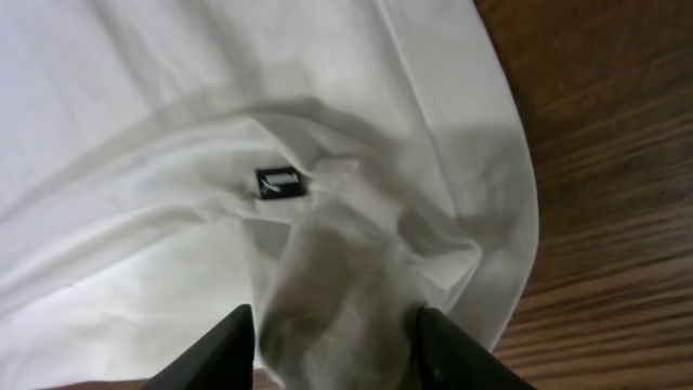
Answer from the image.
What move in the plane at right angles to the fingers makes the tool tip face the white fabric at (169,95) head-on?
Left: 7.0 centimetres; up: 4.9 centimetres

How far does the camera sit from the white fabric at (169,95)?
14.0 centimetres

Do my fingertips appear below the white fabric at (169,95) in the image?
Yes

